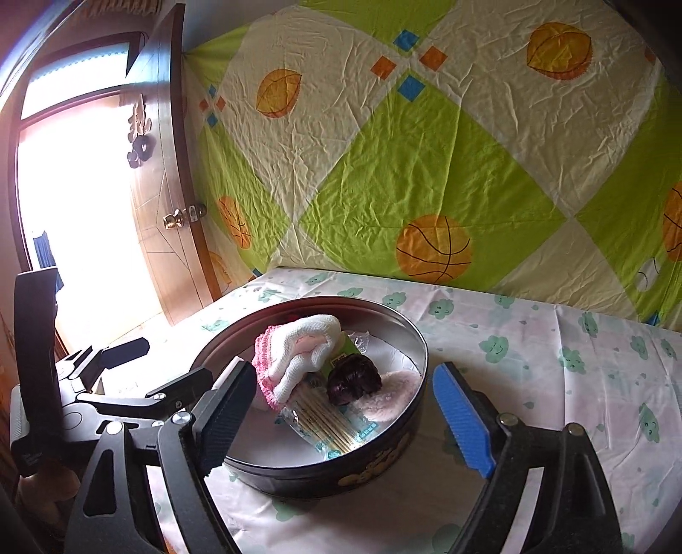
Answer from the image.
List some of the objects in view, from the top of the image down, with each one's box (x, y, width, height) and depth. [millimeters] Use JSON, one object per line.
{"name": "wooden door", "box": [121, 4, 99, 320], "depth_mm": 862}
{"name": "metal door knob", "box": [163, 209, 22, 20], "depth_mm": 726}
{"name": "dark purple hair clip", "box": [327, 354, 55, 52], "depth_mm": 213}
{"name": "pink fluffy cloth", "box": [353, 369, 69, 54], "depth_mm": 215}

